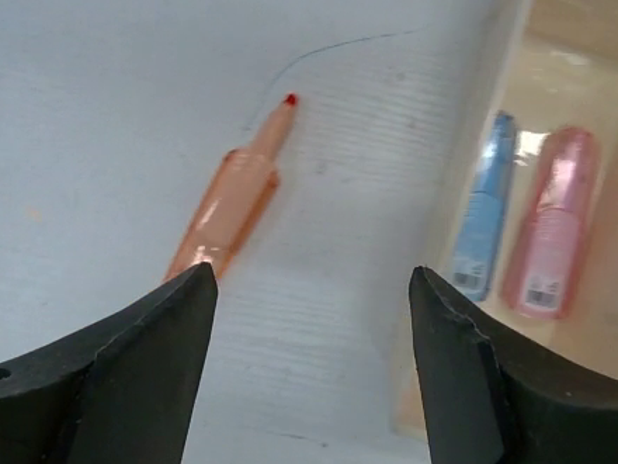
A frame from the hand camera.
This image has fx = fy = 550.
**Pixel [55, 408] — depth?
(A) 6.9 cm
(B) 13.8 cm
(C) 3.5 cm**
A

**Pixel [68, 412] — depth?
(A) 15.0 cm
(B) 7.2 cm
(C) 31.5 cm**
B

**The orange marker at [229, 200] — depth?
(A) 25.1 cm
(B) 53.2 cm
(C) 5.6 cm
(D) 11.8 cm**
A

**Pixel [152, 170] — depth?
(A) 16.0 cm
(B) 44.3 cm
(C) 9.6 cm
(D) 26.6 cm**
D

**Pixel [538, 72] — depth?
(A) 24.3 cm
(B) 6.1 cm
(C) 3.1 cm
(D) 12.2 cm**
A

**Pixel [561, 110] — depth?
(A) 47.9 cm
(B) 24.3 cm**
B

